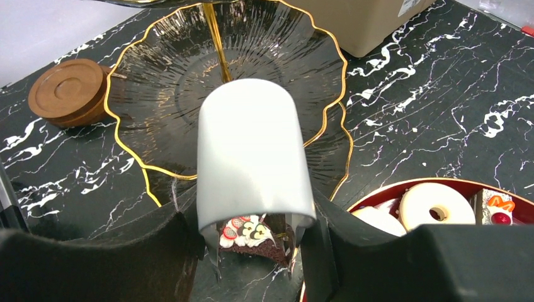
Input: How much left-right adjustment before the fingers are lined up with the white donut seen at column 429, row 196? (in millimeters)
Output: Right 176 mm.
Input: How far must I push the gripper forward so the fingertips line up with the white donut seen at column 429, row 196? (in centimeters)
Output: Approximately 6.1 cm.
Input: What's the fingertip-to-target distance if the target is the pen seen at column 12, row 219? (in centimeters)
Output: Approximately 36.9 cm.
